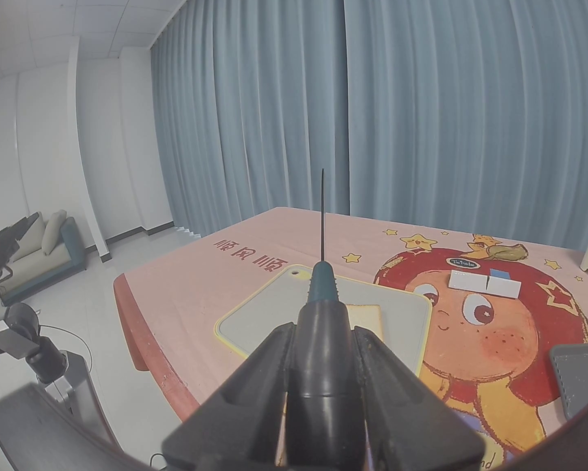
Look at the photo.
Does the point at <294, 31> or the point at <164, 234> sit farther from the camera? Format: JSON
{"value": "point at <164, 234>"}
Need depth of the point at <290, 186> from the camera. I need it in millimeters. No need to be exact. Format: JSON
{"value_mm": 1382}
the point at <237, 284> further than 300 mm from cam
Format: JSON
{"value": true}
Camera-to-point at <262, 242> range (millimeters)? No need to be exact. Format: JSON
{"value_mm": 517}
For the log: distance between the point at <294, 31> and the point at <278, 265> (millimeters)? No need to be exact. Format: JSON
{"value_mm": 1345}
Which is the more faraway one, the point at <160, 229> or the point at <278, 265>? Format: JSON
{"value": "point at <160, 229>"}
